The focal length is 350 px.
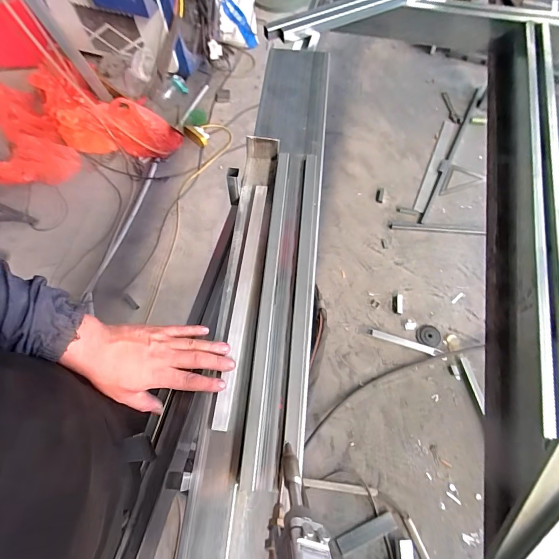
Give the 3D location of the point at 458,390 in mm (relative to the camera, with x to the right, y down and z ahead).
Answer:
(668, 417, 1307)

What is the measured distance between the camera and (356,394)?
4.280 ft

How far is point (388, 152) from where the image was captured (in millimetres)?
1749

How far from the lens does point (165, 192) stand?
5.501ft

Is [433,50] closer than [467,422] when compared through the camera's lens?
No

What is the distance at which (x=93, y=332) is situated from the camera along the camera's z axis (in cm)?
41.8

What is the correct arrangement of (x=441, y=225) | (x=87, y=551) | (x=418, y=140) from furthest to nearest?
(x=418, y=140) → (x=441, y=225) → (x=87, y=551)

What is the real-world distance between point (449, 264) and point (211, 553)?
140.3cm

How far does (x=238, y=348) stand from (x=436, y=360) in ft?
3.567

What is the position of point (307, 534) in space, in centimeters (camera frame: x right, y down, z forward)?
(2.2, 20.4, 27.9)

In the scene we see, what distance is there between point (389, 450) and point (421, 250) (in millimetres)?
820

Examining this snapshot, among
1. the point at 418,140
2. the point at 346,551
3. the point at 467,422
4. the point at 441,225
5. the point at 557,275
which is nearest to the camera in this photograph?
the point at 557,275

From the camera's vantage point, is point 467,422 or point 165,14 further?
point 165,14

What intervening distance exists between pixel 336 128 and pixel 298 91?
110.0 centimetres

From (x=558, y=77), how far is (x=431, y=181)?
1.058 m

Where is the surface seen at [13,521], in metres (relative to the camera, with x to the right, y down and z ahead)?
(-0.171, 0.156, 0.225)

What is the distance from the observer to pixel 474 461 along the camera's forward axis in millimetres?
1217

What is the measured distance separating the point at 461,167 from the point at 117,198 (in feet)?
5.473

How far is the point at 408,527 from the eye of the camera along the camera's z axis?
1.120 m

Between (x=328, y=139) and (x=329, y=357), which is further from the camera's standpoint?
(x=328, y=139)

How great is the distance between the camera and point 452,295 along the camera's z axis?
144.3 centimetres

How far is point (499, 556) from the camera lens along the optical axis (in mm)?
465

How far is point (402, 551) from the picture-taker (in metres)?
1.097
